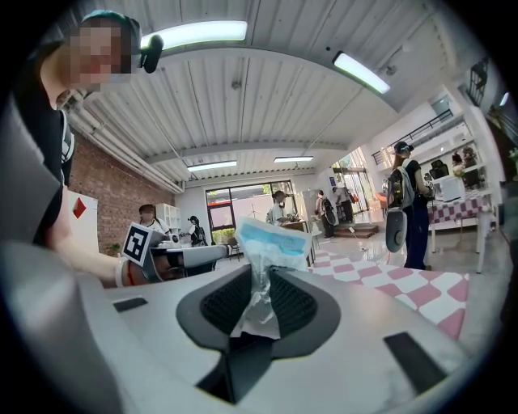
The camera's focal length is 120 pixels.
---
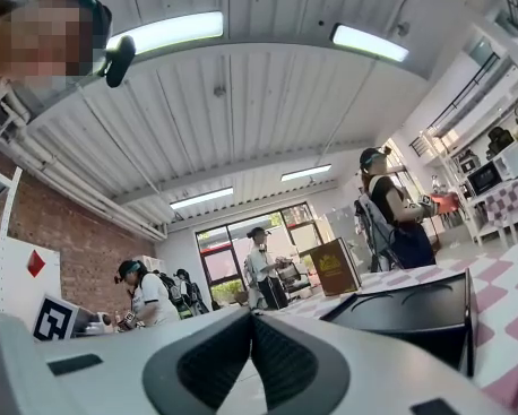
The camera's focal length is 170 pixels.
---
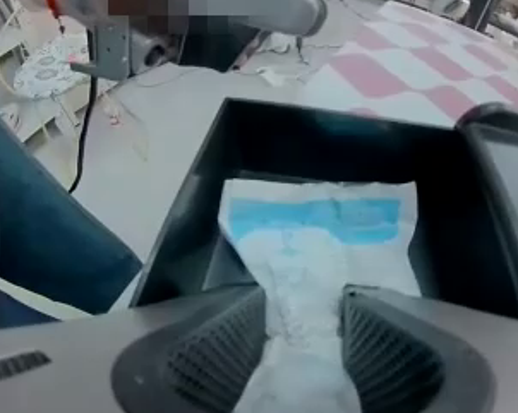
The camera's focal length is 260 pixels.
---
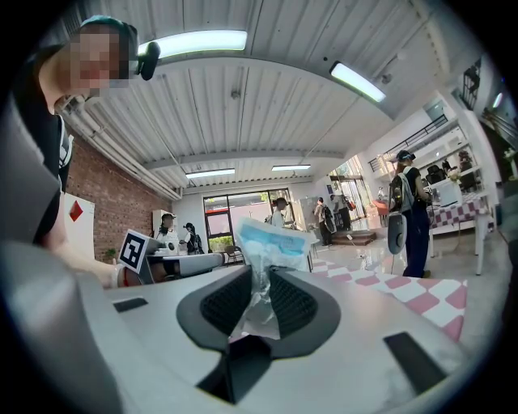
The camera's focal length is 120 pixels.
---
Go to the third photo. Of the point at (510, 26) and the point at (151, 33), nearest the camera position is the point at (151, 33).
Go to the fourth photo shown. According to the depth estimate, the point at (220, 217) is 4.22 m from the camera.
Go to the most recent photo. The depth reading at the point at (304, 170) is 4.33 m.
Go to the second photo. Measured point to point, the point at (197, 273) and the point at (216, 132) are 3.37 m apart.
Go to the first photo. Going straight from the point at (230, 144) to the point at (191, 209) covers 2.72 m.
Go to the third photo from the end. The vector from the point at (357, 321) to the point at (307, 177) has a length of 4.62 m.
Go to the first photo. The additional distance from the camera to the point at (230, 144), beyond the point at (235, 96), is 1.15 m.
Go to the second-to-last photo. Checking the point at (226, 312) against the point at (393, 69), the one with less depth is the point at (226, 312).
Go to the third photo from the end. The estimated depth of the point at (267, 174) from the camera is 3.80 m.
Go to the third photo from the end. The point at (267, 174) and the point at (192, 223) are 2.35 m apart.
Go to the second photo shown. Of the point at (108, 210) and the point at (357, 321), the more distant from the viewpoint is the point at (108, 210).
